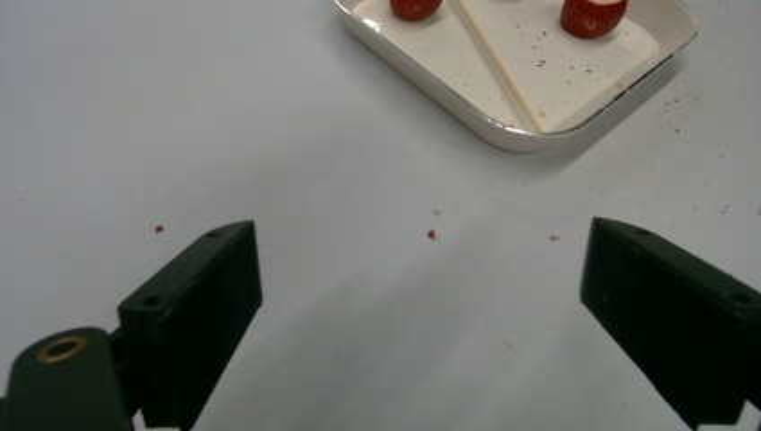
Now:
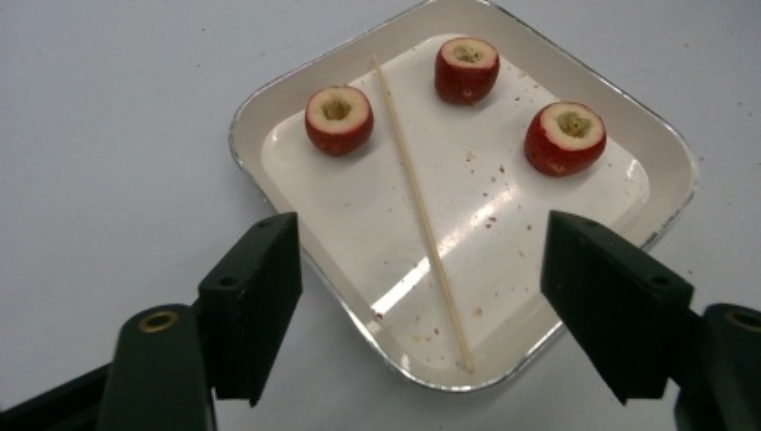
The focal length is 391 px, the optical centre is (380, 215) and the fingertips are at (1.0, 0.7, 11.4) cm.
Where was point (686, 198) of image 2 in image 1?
[691, 36]
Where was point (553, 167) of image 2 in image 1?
[587, 25]
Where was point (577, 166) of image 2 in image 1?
[606, 22]
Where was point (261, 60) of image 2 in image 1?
out of view
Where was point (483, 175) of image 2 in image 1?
[530, 36]
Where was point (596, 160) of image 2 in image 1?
[620, 21]
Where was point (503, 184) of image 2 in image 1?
[547, 42]
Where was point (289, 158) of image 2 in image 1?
[378, 19]
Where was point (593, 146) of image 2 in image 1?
[619, 2]
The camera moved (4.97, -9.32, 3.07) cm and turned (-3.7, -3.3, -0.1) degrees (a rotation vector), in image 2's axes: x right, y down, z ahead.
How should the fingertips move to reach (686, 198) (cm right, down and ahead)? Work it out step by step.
Same point in image 1: (691, 36)
Lens distortion: small
Corrected for the turn = (691, 36) rotated by (3.7, 3.3, 0.1) degrees = (742, -5)
Shift in y = -5 − 198 = -203 px
Pixels from centre = -5 − 215 = -220 px
Depth = (focal length × move down − pixels from centre × move ahead) ÷ shift = (391 × (-9.32) − (-220) × 3.07) ÷ (-203) = (-3644.12 − (-675.4)) ÷ (-203) = -2968.72 ÷ (-203) = 14.6 cm
Right of the camera ≈ 11.6 cm
Down from the camera ≈ -0.7 cm
Offset = (right, down, depth) − fingertips = (11.6, -0.7, 14.6) − (1.0, 0.7, 11.4) = (10.6, -1.4, 3.2) cm
Is that point where the fingertips would close? no
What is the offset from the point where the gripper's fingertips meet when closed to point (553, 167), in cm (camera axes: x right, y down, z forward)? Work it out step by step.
Same point in image 1: (587, 25)
Lens distortion: small
Corrected for the turn = (587, 25) rotated by (3.7, 3.3, 0.1) degrees = (625, -14)
Shift in y = -14 − 167 = -181 px
Pixels from centre = -14 − 215 = -229 px
Depth = (focal length × move down − pixels from centre × move ahead) ÷ shift = (391 × (-9.32) − (-229) × 3.07) ÷ (-181) = (-3644.12 − (-703.03)) ÷ (-181) = -2941.09 ÷ (-181) = 16.2 cm
Right of the camera = (x − centre x) × depth ÷ focal length = (553 − 380) × 16.2 ÷ 391 = 7.2 cm
Down from the camera = (y − centre y) × depth ÷ focal length = (167 − 215) × 16.2 ÷ 391 = -2.0 cm
Offset = (right, down, depth) − fingertips = (7.2, -2.0, 16.2) − (1.0, 0.7, 11.4) = (6.2, -2.7, 4.8) cm
Is that point where the fingertips would close? no
